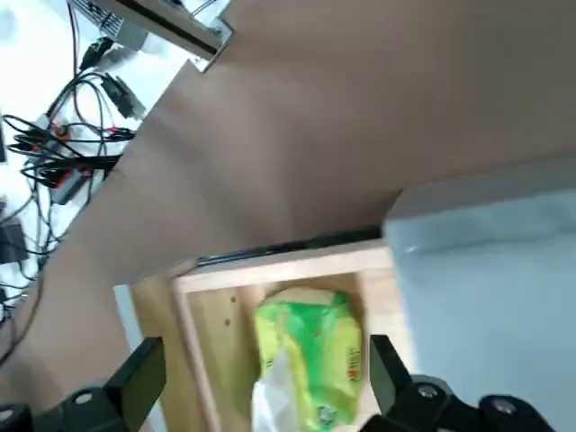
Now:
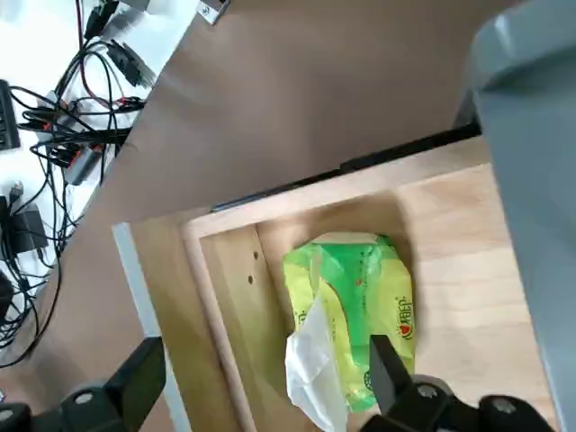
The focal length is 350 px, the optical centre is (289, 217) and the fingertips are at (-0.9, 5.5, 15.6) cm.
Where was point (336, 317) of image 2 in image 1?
[297, 363]
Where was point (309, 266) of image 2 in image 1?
[276, 321]
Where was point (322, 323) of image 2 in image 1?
[285, 368]
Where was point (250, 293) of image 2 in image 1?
[226, 335]
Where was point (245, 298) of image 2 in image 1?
[222, 341]
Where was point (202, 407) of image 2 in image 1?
[181, 429]
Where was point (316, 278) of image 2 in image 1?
[282, 331]
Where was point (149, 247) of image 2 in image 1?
[145, 302]
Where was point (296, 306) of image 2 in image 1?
[264, 354]
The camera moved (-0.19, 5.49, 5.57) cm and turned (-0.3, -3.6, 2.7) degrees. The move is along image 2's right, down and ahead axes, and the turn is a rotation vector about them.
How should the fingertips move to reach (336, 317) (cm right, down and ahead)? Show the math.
Match in image 1: (297, 363)
Lens distortion: small
Without the rotation = (297, 363) rotated by (0.3, 3.6, -2.7) degrees = (326, 360)
Shift in y = 360 - 317 = 43 px
Pixels from centre = 360 - 217 = 143 px
Depth = (focal length * move down - pixels from centre * move ahead) / shift = (350 * 5.49 - 143 * 5.57) / 43 = (1921.5 - 796.51) / 43 = 1124.99 / 43 = 26.2 cm
Right of the camera = (x - centre x) * depth / focal length = (336 - 289) * 26.2 / 350 = 3.5 cm
Down from the camera = (y - centre y) * depth / focal length = (317 - 217) * 26.2 / 350 = 7.5 cm
Offset = (right, down, depth) - fingertips = (3.5, 7.5, 26.2) - (-0.9, 5.5, 15.6) = (4.4, 2.0, 10.6) cm
Between the fingers? no
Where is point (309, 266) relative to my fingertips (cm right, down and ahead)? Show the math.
Match in image 1: (276, 321)
Lens distortion: small
Without the rotation = (276, 321) rotated by (0.3, 3.6, -2.7) degrees = (303, 319)
Shift in y = 319 - 266 = 53 px
Pixels from centre = 319 - 217 = 102 px
Depth = (focal length * move down - pixels from centre * move ahead) / shift = (350 * 5.49 - 102 * 5.57) / 53 = (1921.5 - 568.14) / 53 = 1353.36 / 53 = 25.5 cm
Right of the camera = (x - centre x) * depth / focal length = (309 - 289) * 25.5 / 350 = 1.5 cm
Down from the camera = (y - centre y) * depth / focal length = (266 - 217) * 25.5 / 350 = 3.6 cm
Offset = (right, down, depth) - fingertips = (1.5, 3.6, 25.5) - (-0.9, 5.5, 15.6) = (2.4, -1.9, 9.9) cm
Between the fingers? no
